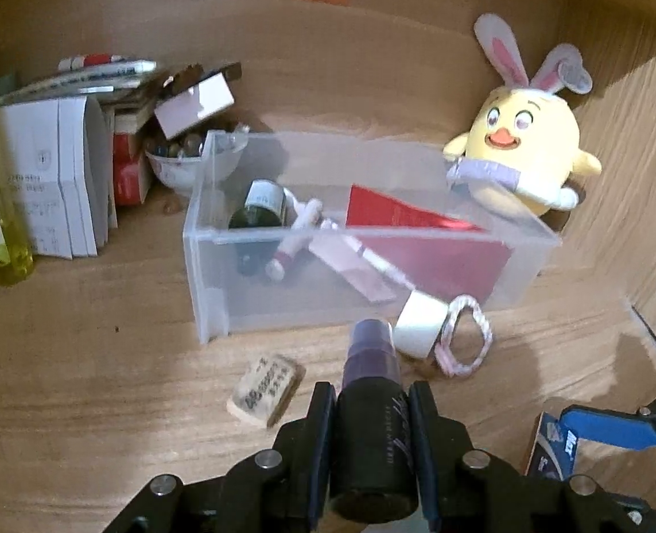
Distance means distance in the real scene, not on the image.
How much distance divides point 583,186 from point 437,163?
0.234 metres

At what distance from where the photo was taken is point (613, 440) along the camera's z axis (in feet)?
0.393

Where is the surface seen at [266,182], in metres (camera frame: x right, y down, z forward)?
(-0.051, -0.068, 0.279)

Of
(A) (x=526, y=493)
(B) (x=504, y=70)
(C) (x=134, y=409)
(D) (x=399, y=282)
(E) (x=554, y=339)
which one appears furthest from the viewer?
(B) (x=504, y=70)

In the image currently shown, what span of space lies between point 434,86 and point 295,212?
28.0 centimetres

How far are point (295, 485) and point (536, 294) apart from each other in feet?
1.018

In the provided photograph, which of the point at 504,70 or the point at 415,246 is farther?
the point at 504,70

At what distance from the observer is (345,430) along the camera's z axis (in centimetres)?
9.4

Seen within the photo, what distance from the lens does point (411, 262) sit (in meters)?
0.208

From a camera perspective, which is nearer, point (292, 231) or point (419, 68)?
point (292, 231)

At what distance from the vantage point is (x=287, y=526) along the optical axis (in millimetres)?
63

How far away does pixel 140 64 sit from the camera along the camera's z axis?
0.226 m

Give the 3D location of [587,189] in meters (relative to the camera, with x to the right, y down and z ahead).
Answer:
(0.343, -0.115, 0.375)

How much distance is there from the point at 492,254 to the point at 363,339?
0.420ft

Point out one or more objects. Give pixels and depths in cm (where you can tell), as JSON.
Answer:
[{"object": "purple cap", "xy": [370, 352], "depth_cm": 13.0}, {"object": "white tape roll", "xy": [420, 326], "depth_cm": 19.8}, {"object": "yellow chick plush", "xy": [523, 157], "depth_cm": 34.8}, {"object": "clear plastic bin", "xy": [363, 283]}, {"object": "eraser", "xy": [262, 389], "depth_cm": 17.4}]

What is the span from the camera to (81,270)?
9.41 inches

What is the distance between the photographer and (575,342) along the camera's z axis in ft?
0.818

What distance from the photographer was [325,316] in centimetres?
22.5
